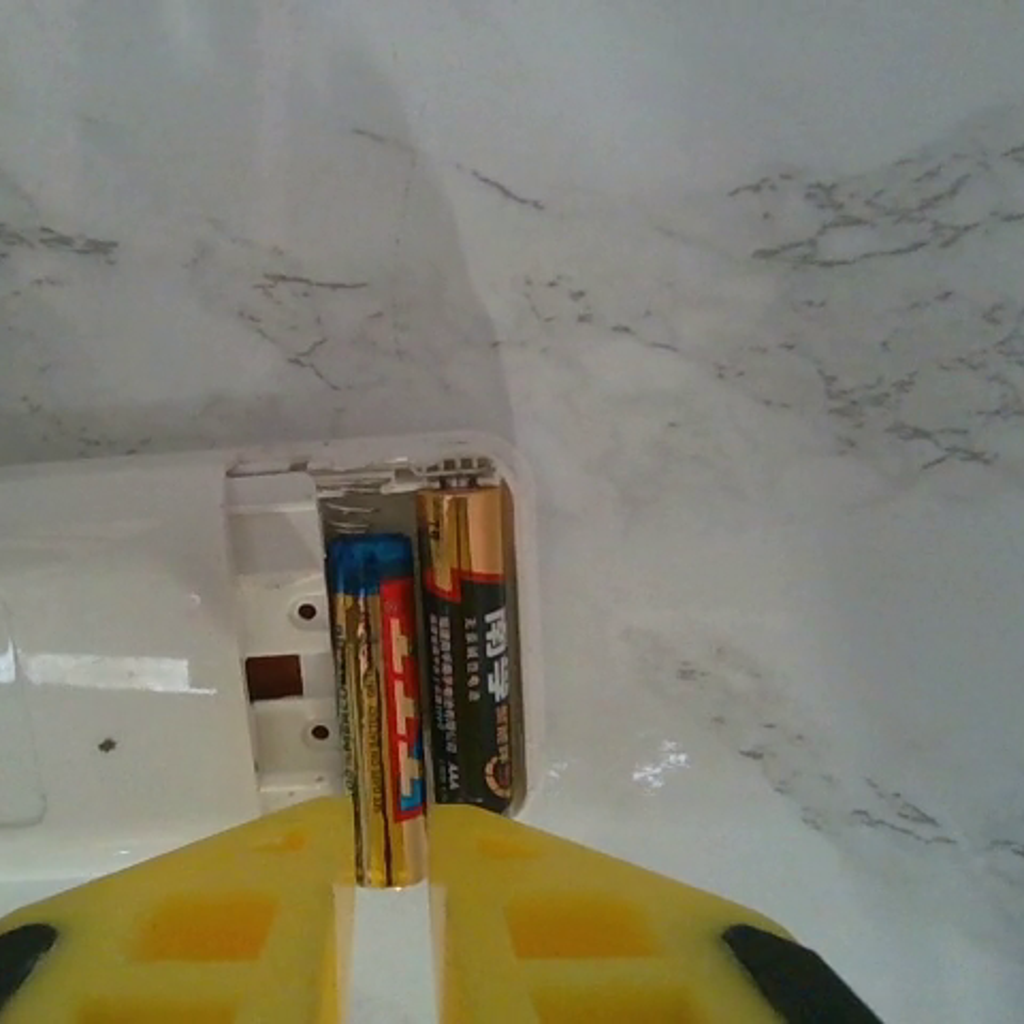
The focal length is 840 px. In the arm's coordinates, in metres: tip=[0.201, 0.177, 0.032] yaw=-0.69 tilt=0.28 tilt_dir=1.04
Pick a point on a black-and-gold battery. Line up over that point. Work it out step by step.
Black-and-gold battery: pixel (474, 651)
Where the gripper would land: (396, 807)
Offset right in the picture ≈ 0.009 m
Offset up in the picture ≈ 0.019 m
Picture right, in the arm's axes = (cos(yaw), sin(yaw)) = (cos(-0.69), sin(-0.69)) = (0.771, -0.637)
Picture up, in the arm's axes = (-sin(yaw), cos(yaw)) = (0.637, 0.771)
Move = offset right × picture right + offset up × picture up = 0.009 × (0.771, -0.637) + 0.019 × (0.637, 0.771) = (0.019, 0.009) m
Goal = tip + move = (0.201, 0.177) + (0.019, 0.009) = (0.220, 0.186) m
Length of the move = √(0.019² + 0.009²) = 0.021 m
Lined up to begin with (within 0.02 m)? 0.021 ≥ 0.02, so no
